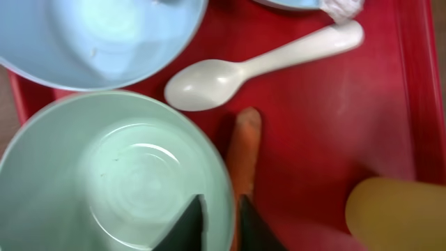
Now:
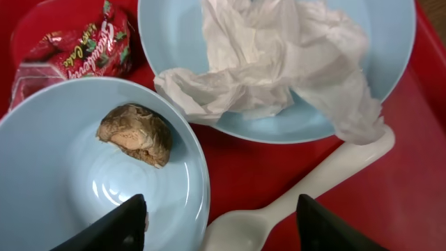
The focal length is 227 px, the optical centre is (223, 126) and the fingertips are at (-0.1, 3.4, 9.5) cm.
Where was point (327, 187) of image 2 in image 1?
[299, 59]
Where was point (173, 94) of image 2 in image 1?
out of view
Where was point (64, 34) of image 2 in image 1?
out of view
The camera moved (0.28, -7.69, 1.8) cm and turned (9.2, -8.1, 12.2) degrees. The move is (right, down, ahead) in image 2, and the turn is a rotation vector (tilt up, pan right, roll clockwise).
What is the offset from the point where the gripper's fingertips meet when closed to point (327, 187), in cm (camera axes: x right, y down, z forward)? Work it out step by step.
Match in image 1: (299, 59)
Lens distortion: small
With the camera's turn undone = (299, 59) rotated by (-9.2, 8.1, -12.2) degrees = (320, 76)
Disparity in y = 76 - 187 = -111 px
Pixels from centre = 76 - 126 = -50 px
Depth = (focal length * move down - pixels from centre * move ahead) / disparity = (227 * (-7.69) - (-50) * 1.8) / (-111) = (-1745.63 - (-90)) / (-111) = -1655.63 / (-111) = 14.9 cm
Right of the camera = (x - centre x) * depth / focal length = (327 - 223) * 14.9 / 227 = 6.8 cm
Down from the camera = (y - centre y) * depth / focal length = (187 - 126) * 14.9 / 227 = 4.0 cm
From the fingertips = (right, down, depth) - fingertips = (6.8, 4.0, 14.9) - (-0.1, 3.4, 9.5) = (6.9, 0.6, 5.4) cm
Between the fingers? no
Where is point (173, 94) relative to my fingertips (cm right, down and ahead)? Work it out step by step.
Match in image 1: out of view, so can't triangulate
Depth ≈ 12.0 cm
Right of the camera = (x - centre x) * depth / focal length = (173 - 223) * 12.0 / 227 = -2.6 cm
Down from the camera = (y - centre y) * depth / focal length = (94 - 126) * 12.0 / 227 = -1.7 cm
From the fingertips = (right, down, depth) - fingertips = (-2.6, -1.7, 12.0) - (-0.1, 3.4, 9.5) = (-2.5, -5.1, 2.5) cm
Between the fingers? no
